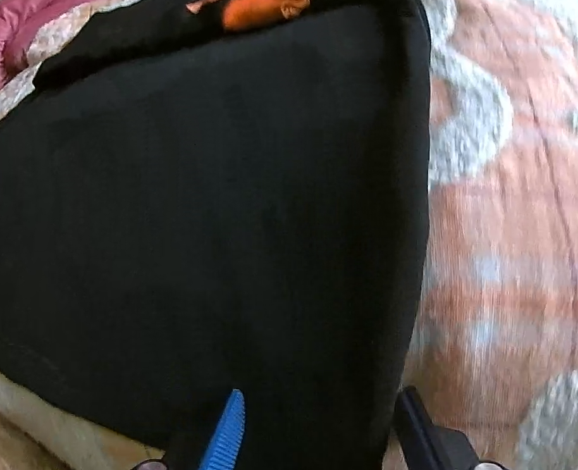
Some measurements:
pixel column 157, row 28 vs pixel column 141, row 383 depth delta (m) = 0.150
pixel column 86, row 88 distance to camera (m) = 0.267
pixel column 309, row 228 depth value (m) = 0.132
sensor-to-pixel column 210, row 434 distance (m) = 0.084
